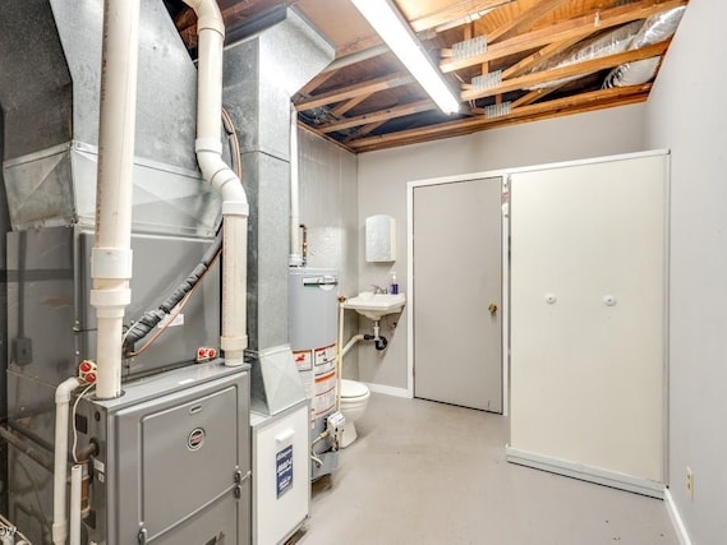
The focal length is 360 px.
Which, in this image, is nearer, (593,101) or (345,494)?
(345,494)

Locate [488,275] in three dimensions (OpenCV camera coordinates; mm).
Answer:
(1151, 23, 3378)

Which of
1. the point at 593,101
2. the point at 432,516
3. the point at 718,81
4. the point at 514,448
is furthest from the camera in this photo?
the point at 593,101

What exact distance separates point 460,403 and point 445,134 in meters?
2.62

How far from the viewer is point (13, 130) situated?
4.90 feet

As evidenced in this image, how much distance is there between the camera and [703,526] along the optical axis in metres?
1.57

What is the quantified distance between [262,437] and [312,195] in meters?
2.27

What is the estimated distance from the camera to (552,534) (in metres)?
1.86

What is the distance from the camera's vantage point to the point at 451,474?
239cm

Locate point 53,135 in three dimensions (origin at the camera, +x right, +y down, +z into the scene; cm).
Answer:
(-116, -51, 133)

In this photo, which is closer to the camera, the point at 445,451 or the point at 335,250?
the point at 445,451

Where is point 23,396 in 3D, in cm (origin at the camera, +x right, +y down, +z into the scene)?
(-139, 51, 145)

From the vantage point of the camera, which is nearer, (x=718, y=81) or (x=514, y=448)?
(x=718, y=81)

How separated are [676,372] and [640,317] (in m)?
0.35

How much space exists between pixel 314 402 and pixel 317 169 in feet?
7.19

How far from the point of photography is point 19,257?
1.46 m

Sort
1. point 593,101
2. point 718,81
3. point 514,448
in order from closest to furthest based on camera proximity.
point 718,81 < point 514,448 < point 593,101

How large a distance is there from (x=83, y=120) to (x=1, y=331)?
104 centimetres

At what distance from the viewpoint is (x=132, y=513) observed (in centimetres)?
113

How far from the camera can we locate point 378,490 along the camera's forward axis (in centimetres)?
220

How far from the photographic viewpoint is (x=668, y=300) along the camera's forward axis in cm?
212

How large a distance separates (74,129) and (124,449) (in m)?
1.11

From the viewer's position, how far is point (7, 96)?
1492 mm
